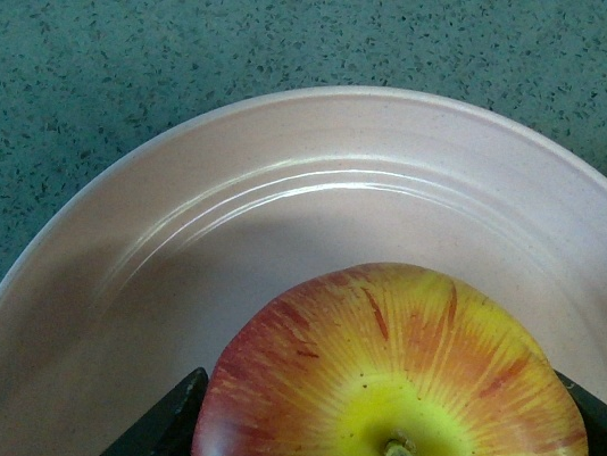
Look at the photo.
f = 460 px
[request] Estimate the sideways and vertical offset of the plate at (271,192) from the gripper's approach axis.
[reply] Aligning the claw with the plate at (271,192) in the tool frame takes 1.0 inches left and 0.9 inches up.
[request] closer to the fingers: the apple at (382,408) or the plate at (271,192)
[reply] The fingertips lie closer to one of the apple at (382,408) and the plate at (271,192): the apple.
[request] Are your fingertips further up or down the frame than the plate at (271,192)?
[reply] In the frame, the fingertips appear further down.
